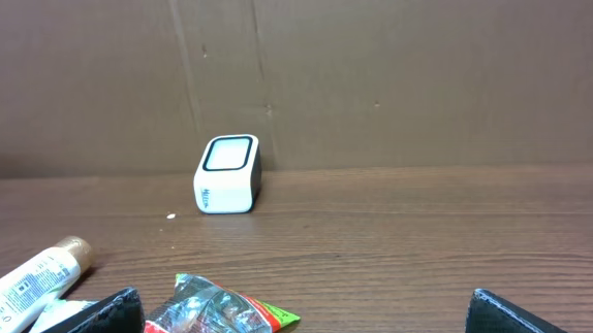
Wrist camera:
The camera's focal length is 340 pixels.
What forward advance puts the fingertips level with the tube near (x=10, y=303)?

175mm

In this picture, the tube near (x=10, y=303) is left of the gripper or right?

left

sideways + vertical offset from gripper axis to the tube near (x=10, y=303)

left: 289mm, down: 172mm

